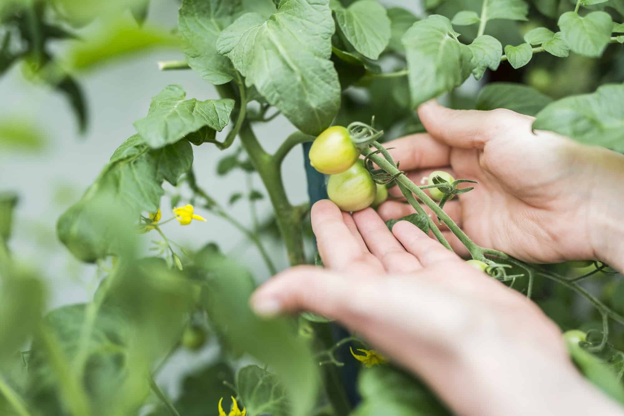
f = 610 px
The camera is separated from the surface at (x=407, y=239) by 0.350 m.
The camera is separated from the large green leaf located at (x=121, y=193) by 0.303 m.
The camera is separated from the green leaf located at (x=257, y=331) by 0.246 m.
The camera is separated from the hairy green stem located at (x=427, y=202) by 0.346 m.
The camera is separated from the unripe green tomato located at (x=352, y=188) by 0.350 m.
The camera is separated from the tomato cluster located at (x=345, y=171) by 0.347 m.
